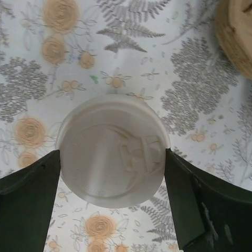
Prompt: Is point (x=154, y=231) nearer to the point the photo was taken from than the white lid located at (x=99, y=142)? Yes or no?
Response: No.

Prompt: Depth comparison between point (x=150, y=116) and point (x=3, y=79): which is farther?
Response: As for point (x=150, y=116) and point (x=3, y=79), the farther away is point (x=3, y=79).

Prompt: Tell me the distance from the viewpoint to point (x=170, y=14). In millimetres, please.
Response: In this image, the depth of point (x=170, y=14) is roughly 237 mm.

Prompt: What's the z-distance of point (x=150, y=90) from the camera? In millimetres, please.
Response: As far as I can tell, point (x=150, y=90) is 258 mm from the camera.

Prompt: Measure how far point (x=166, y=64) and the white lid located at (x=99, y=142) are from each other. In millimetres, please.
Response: distance from point (x=166, y=64) to the white lid located at (x=99, y=142) is roughly 151 mm

